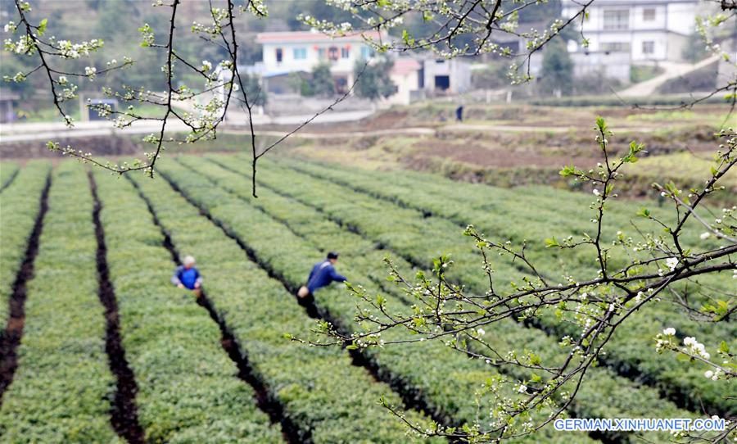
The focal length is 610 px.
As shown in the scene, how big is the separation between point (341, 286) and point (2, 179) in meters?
28.5

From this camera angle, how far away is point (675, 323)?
454 inches

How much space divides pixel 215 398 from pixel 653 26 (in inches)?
2483

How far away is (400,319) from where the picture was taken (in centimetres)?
371

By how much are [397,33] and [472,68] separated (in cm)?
979

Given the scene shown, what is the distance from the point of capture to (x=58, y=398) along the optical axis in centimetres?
951

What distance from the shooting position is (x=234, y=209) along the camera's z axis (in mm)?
23750

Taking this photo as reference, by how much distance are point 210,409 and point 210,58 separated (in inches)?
2332

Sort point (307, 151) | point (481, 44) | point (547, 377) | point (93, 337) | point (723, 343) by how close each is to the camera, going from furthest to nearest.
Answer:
1. point (307, 151)
2. point (93, 337)
3. point (547, 377)
4. point (481, 44)
5. point (723, 343)

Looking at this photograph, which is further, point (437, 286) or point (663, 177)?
point (663, 177)

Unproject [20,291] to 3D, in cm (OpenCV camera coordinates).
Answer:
(-930, 185, 1627)

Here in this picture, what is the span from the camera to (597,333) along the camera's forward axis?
10.6 feet

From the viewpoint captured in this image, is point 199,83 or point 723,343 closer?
point 723,343

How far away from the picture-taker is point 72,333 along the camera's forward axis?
12055mm

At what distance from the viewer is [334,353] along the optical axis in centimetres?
1079

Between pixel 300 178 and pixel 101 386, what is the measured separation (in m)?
23.2

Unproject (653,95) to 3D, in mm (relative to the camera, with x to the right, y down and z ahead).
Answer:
(22411, -9935, 47750)

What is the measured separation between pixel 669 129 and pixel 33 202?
99.4 ft

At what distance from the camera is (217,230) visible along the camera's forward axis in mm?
21094

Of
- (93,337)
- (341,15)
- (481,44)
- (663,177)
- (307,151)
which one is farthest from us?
(341,15)

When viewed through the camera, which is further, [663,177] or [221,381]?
[663,177]

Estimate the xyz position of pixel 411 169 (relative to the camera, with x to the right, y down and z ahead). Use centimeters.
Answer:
(256, -310, 3622)

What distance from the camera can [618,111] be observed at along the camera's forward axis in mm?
43781
